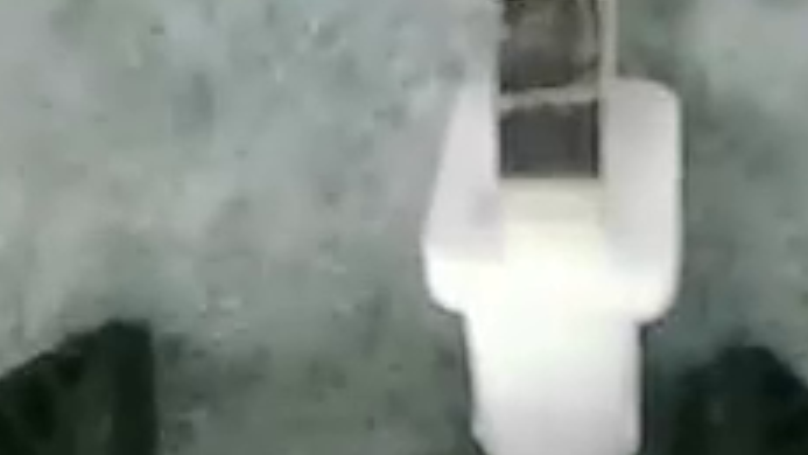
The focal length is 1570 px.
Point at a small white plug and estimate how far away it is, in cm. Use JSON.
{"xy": [550, 236], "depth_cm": 9.8}
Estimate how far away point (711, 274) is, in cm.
11.6
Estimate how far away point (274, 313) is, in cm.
11.7
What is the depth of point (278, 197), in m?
0.113
